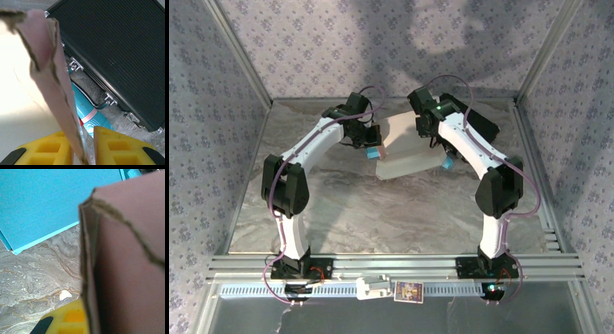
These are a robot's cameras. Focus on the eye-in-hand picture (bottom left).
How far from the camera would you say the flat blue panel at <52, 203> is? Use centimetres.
It's roughly 17.8 cm from the lens.
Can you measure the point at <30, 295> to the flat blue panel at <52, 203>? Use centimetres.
approx 14.1 cm
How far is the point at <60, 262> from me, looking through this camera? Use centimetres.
Depth: 22.5 cm.
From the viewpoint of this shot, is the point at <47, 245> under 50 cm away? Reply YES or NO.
YES.
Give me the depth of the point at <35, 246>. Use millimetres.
208 mm, roughly.
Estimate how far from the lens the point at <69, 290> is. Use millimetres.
237 mm.
